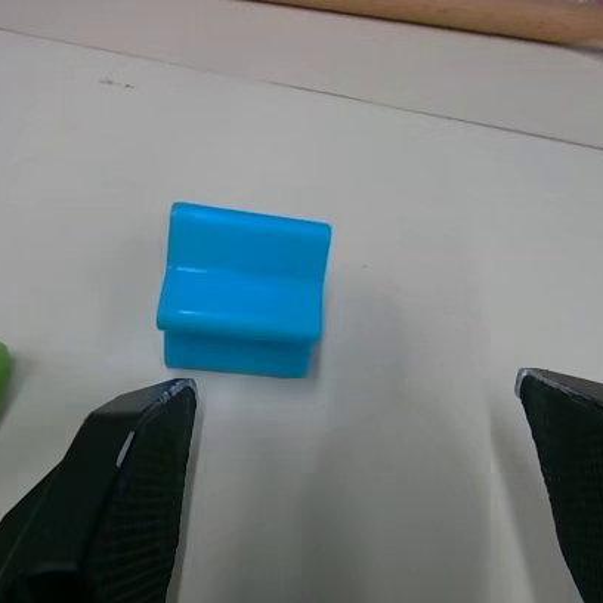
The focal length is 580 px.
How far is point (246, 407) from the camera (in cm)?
12.2
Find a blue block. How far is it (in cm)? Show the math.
Location: (244, 284)
Endpoints: (164, 283), (321, 304)
Apparent size = sqrt((321 - 164)^2 + (304 - 283)^2) = 158 px
True size ≈ 3.1 cm
Depth = focal length * true size / apparent size = 580 * 3.1 / 158 = 11.4 cm
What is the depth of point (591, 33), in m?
0.295
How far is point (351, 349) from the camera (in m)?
0.138
